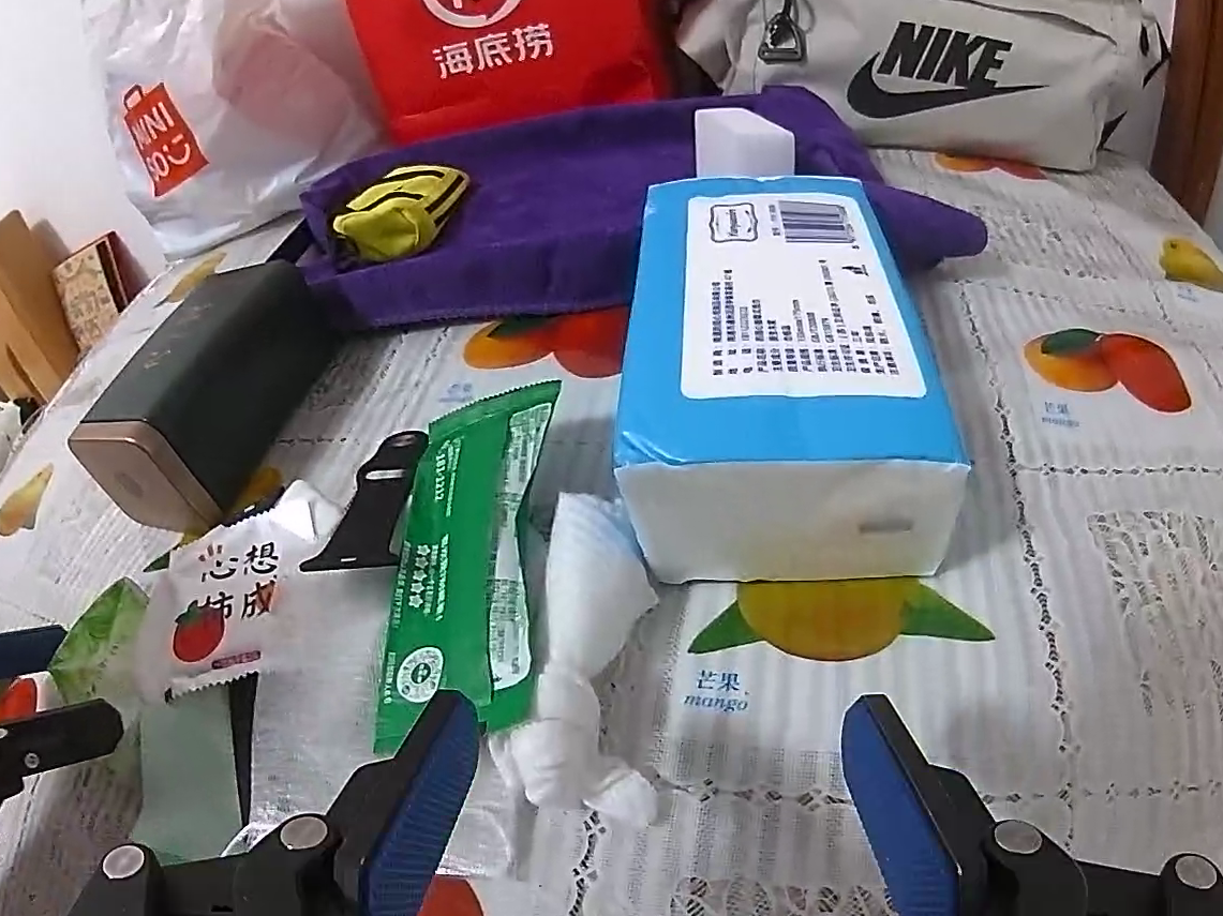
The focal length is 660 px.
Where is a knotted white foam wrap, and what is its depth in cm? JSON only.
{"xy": [595, 574], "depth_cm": 17.5}
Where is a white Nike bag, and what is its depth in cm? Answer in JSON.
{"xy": [941, 47], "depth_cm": 31.9}
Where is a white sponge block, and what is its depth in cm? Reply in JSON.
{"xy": [732, 139], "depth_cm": 28.4}
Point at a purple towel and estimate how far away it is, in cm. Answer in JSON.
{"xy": [530, 197], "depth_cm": 37.7}
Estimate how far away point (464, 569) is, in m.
0.181
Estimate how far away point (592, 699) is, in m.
0.162
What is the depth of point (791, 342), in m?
0.172
